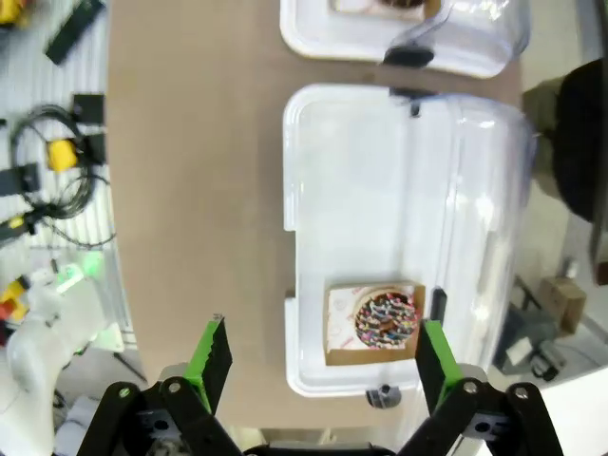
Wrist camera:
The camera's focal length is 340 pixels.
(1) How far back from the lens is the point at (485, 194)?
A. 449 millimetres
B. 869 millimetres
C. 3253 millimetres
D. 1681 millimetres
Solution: A
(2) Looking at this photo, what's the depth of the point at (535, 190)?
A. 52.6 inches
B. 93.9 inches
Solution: A
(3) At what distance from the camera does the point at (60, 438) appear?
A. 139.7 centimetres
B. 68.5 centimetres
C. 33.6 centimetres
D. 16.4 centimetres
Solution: A
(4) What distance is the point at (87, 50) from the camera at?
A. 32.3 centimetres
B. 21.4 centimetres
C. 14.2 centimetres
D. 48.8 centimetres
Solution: D
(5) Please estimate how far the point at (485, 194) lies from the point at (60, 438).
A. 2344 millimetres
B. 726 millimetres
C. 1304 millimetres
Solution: A
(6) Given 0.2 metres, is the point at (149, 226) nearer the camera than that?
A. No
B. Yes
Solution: A
